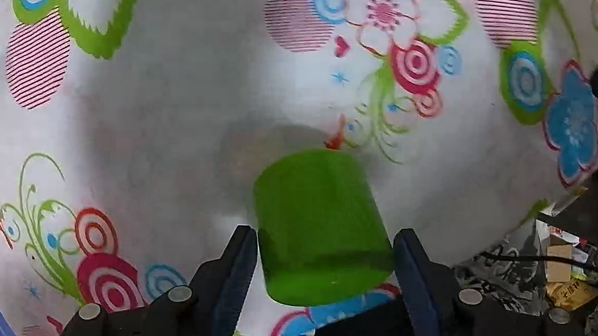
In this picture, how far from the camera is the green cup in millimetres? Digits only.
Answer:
103
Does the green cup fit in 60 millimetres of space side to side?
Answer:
yes
